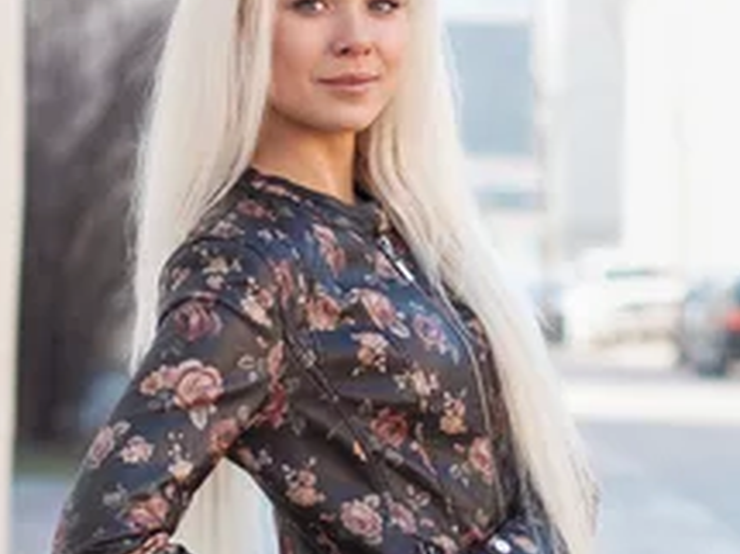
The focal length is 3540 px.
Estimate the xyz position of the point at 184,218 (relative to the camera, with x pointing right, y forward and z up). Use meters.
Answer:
(-0.17, 3.25, 0.05)

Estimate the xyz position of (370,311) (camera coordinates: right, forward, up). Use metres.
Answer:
(0.00, 3.12, -0.03)

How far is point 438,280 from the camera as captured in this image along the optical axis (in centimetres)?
328

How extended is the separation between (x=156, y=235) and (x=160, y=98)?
0.42ft

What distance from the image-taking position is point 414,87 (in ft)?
10.9

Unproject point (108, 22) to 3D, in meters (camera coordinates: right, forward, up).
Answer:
(-1.74, 23.52, 1.69)

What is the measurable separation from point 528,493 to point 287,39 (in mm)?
473

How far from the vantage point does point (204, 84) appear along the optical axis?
3243 mm

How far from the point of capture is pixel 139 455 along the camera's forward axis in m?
2.97

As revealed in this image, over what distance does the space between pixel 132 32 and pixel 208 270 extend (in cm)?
2011

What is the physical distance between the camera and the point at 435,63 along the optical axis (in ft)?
11.0

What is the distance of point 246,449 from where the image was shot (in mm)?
3123

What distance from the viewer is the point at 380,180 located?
131 inches

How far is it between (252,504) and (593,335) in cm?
5813

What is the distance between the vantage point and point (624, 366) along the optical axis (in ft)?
175

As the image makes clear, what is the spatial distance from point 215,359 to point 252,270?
0.35 ft

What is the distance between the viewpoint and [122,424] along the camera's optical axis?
9.81ft

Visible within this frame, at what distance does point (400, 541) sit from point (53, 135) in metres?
19.2
